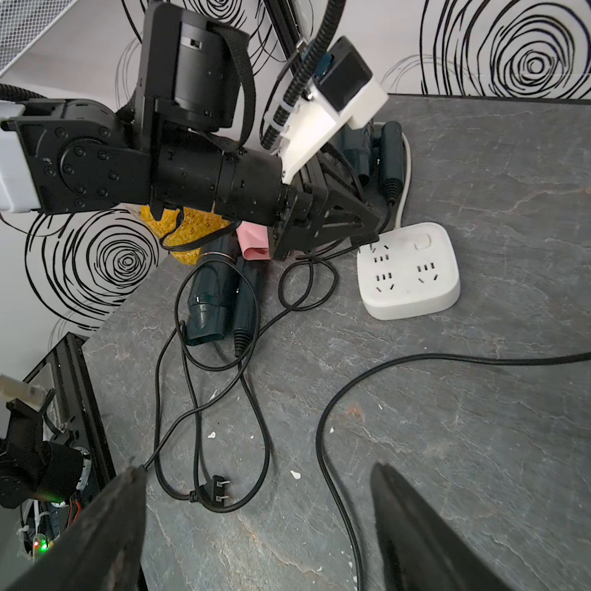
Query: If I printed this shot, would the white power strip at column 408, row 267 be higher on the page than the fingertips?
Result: Yes
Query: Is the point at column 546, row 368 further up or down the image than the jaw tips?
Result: Up
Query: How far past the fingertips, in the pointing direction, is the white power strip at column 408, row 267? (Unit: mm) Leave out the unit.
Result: 267
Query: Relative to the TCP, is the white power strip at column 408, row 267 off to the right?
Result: Yes
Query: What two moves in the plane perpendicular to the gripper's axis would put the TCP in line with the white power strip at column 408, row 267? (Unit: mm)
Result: 158 right, 47 down
